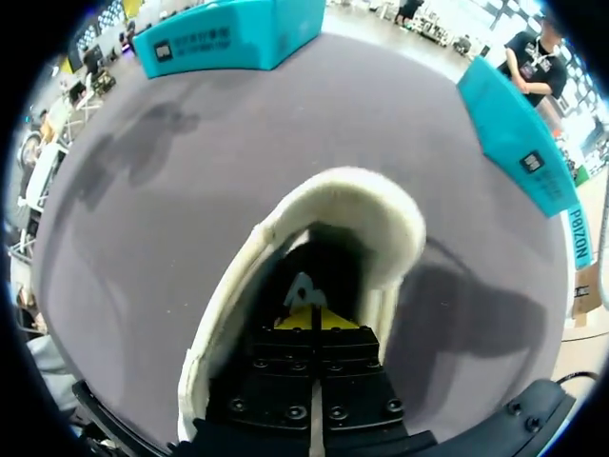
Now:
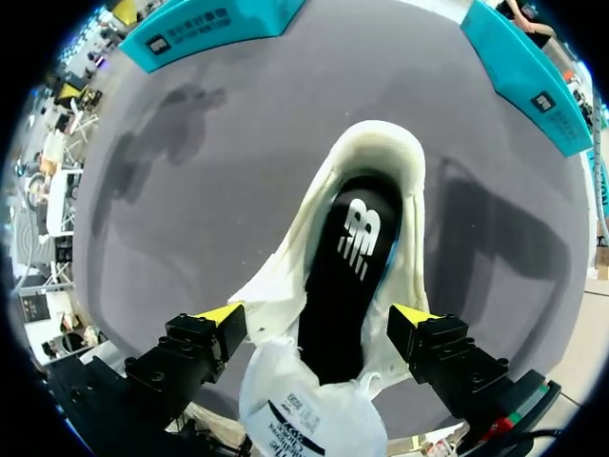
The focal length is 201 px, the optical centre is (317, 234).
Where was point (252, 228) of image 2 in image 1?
[187, 277]
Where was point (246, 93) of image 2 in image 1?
[219, 125]
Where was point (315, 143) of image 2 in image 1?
[272, 194]
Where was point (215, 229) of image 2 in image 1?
[152, 268]
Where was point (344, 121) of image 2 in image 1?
[310, 173]
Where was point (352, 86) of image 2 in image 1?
[328, 135]
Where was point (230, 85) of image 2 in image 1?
[207, 112]
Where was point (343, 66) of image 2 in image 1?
[325, 112]
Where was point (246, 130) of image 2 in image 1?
[206, 166]
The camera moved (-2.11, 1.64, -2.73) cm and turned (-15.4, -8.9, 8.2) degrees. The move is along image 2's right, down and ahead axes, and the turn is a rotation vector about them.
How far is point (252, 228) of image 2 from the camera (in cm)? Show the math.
Match in image 1: (187, 277)
Lens distortion: too large to triangulate
Depth by eye ≈ 20.0 cm
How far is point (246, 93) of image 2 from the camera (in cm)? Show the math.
Match in image 1: (219, 125)
Lens distortion: too large to triangulate
Depth by eye ≈ 20.5 cm
